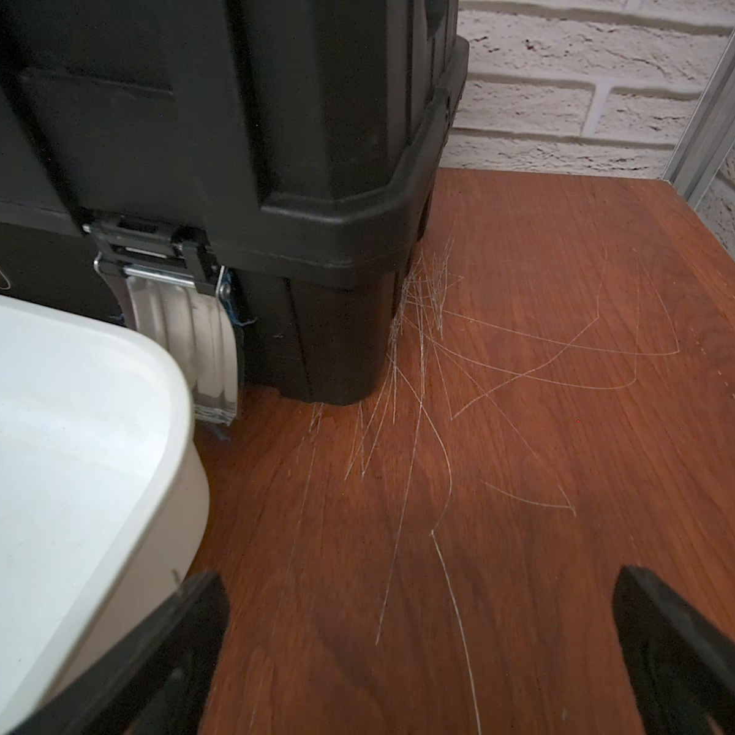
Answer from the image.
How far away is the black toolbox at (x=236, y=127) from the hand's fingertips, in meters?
approximately 0.116 m
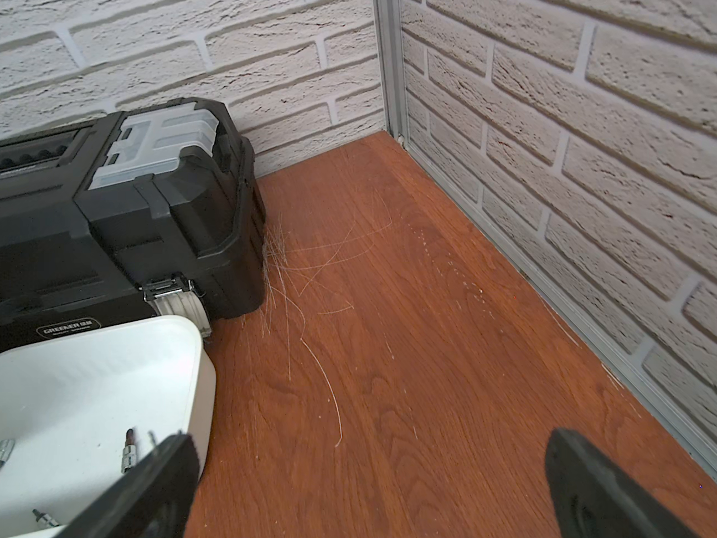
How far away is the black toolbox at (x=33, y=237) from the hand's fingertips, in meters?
approximately 0.370 m
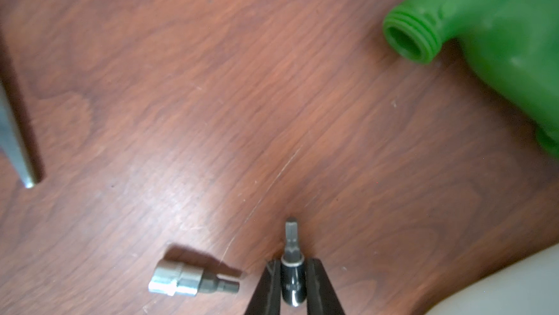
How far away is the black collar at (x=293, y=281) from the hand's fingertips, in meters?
approximately 0.010 m
